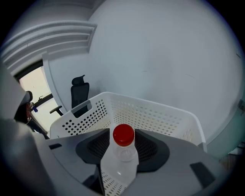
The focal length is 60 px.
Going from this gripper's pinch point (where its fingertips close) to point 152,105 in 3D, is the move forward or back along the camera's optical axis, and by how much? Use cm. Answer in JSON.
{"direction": "forward", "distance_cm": 5.5}

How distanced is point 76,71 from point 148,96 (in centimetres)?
148.4

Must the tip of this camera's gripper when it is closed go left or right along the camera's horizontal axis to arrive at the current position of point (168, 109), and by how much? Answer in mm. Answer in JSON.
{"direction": "right", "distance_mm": 137}

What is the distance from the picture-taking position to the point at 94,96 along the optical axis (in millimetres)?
231

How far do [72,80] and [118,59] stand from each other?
0.916m

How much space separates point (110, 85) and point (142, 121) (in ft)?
3.163

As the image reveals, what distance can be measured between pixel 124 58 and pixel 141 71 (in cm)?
27.3

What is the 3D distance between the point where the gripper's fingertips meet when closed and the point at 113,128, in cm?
25.9

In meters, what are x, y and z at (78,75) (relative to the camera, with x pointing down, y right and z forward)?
(-0.559, -0.975, 1.062)

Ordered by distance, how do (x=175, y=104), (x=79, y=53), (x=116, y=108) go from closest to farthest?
(x=116, y=108) → (x=175, y=104) → (x=79, y=53)

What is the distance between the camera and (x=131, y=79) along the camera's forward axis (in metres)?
0.720

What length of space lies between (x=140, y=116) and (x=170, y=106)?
0.107 metres

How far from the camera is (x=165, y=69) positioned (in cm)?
42.6

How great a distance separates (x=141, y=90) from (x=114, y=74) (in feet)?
1.604

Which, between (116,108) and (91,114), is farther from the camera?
(116,108)

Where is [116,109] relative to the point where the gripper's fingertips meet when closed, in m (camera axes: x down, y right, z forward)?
(-0.007, -0.020, 0.168)

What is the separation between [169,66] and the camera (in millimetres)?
388

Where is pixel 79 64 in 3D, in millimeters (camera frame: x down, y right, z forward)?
(-790, -946, 992)

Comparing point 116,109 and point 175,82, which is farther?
point 175,82

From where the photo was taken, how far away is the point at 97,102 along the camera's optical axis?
9.51 inches

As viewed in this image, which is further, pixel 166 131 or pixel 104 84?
pixel 104 84

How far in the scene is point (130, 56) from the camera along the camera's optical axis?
0.575m

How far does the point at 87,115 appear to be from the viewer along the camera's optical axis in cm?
21.3

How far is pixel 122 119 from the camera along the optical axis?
28.6cm

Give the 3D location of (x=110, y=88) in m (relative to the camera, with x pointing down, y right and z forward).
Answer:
(-0.222, -0.226, 1.092)

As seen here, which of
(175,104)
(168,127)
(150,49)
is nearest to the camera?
(168,127)

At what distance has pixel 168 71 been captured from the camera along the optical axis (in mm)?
418
